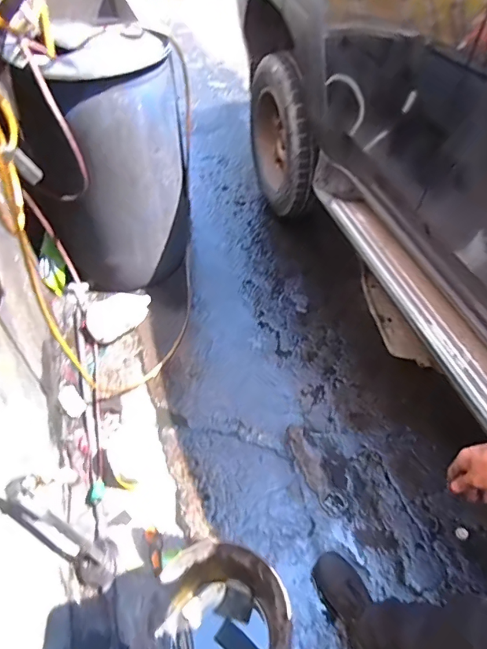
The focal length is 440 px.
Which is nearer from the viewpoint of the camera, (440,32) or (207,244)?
(440,32)

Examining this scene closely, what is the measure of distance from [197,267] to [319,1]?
1066 mm

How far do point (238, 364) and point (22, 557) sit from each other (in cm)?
92.2

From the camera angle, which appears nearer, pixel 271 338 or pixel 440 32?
pixel 440 32

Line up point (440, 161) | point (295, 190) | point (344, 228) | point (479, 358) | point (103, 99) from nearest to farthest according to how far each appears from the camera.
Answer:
1. point (440, 161)
2. point (479, 358)
3. point (103, 99)
4. point (344, 228)
5. point (295, 190)

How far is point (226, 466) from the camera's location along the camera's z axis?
140.8 centimetres

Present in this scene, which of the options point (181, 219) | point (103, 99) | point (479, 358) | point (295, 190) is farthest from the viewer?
point (181, 219)

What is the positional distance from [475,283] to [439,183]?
270mm

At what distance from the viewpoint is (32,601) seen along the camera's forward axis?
100.6 centimetres

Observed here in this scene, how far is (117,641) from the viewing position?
3.536 feet

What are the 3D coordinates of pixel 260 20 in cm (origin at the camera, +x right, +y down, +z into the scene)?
(6.9, -122.3, 181.1)

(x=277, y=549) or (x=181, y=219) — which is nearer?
(x=277, y=549)

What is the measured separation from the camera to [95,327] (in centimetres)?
171.0

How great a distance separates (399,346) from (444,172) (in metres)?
0.74

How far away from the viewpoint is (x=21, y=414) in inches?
44.81

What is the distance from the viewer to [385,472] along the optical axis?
141.7 centimetres

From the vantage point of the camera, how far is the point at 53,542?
1142 millimetres

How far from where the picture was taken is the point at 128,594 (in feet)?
3.79

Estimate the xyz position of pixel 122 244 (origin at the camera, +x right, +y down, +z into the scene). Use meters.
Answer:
(-0.476, -0.313, 1.731)

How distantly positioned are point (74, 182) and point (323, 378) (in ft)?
3.68

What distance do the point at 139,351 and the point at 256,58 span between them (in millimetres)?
1411

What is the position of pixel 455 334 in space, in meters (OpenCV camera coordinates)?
(0.604, 0.029, 1.262)

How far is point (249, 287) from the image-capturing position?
1916mm
